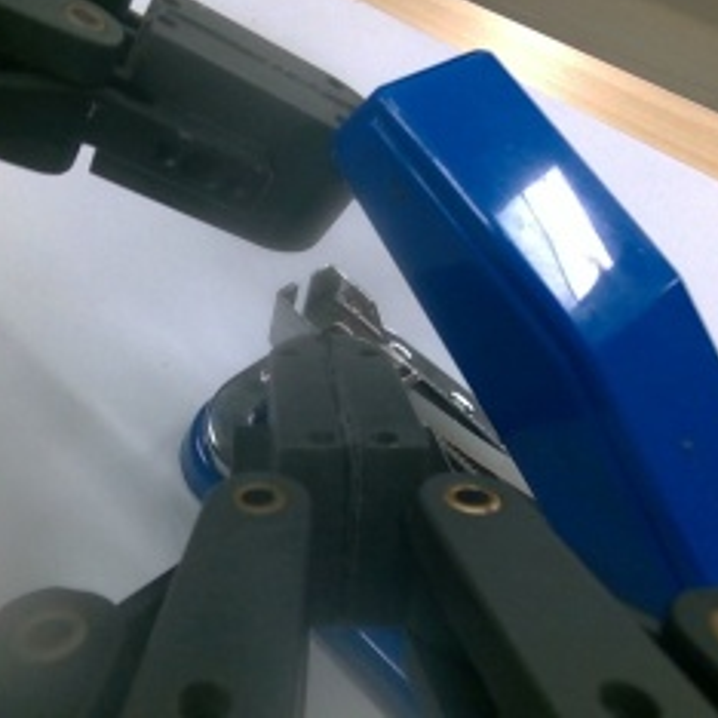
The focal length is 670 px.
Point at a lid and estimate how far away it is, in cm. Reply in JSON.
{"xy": [563, 317], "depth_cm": 8.0}
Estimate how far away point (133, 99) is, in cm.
9.0
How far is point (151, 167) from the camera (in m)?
0.096
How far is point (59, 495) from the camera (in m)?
0.138
